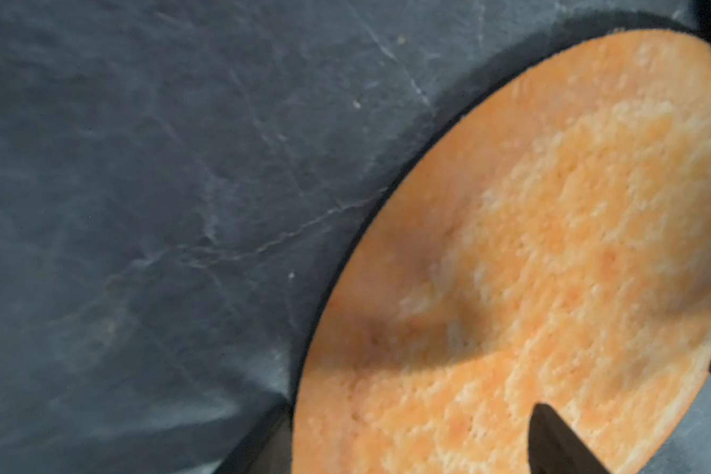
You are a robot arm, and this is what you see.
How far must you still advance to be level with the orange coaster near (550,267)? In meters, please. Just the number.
0.025
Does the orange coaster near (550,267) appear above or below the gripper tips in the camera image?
above
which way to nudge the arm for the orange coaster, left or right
right
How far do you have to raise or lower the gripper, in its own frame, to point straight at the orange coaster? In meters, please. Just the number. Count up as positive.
0.031
